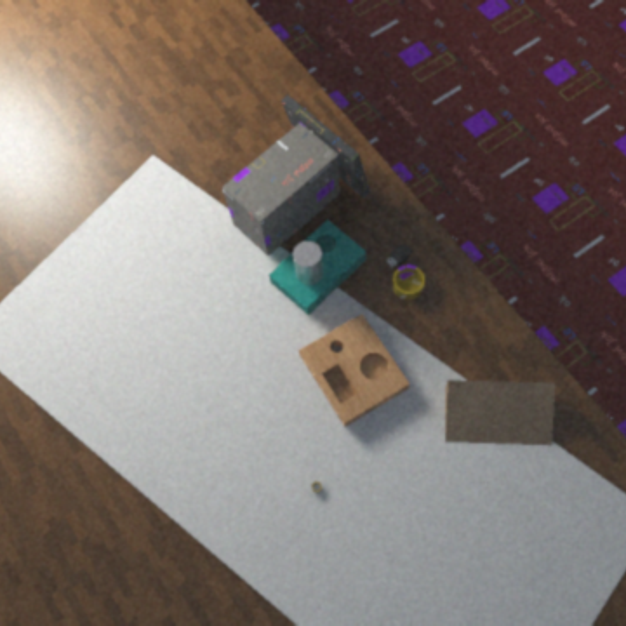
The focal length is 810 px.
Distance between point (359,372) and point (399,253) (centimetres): 14.1 centimeters
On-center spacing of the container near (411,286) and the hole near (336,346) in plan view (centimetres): 10.4 centimeters
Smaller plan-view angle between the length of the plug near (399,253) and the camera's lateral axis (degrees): 41 degrees
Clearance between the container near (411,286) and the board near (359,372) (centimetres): 4.5 centimeters
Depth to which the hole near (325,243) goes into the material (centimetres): 1.1 centimeters
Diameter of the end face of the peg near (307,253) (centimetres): 2.7 centimeters
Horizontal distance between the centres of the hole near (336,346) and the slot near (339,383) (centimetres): 3.9 centimeters
